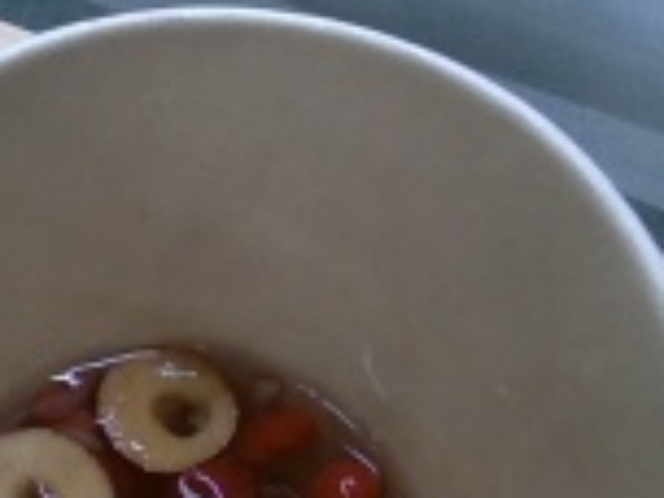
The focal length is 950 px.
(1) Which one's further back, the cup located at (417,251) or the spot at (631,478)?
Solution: It's the cup located at (417,251).
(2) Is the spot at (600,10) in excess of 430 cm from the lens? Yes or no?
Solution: No.
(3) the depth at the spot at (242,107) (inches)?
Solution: 4.0 in, roughly.
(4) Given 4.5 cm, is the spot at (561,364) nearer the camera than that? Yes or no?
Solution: No.
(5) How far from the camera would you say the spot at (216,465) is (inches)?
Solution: 4.7 in or so.
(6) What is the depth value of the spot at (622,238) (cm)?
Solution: Roughly 8.6 cm.
